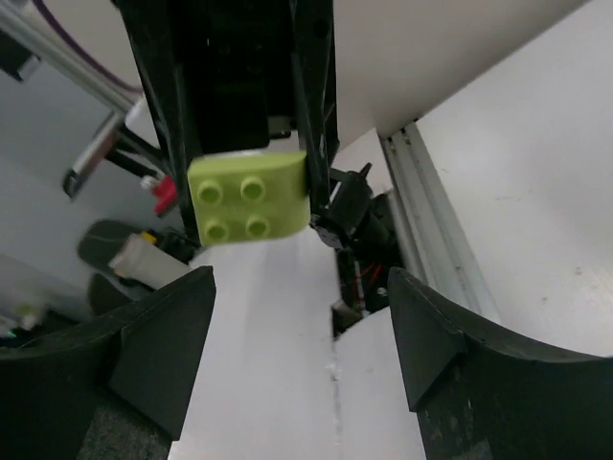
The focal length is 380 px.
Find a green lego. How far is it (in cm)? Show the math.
Position in the image: (250, 196)
Opposite edges: (192, 201), (307, 193)
Span in pixels = √((307 − 192)² + (201 − 193)²) = 115 px
Actual span ≈ 4.5 cm
Distance from the camera = focal length × actual span ÷ span in pixels = 380 × 4.5 ÷ 115 = 14.9 cm
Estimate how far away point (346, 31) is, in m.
0.616
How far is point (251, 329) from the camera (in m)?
0.660
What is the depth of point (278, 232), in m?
0.154
